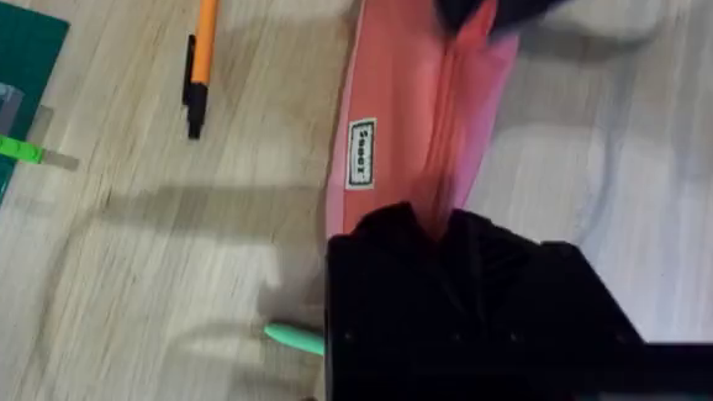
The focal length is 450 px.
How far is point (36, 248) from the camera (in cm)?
25.5
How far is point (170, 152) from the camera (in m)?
0.270
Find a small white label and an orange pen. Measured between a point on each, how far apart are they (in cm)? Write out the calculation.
Small white label: at (363, 127), depth ≈ 22.8 cm
Orange pen: at (201, 43), depth ≈ 27.2 cm
Difference across the image ≈ 10.9 cm
Depth difference = 27.2 - 22.8 = 4.4 cm
Distance = √(difference across the image² + depth difference²) = √(10.9² + 4.4²) = 11.8 cm
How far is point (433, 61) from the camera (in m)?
0.203
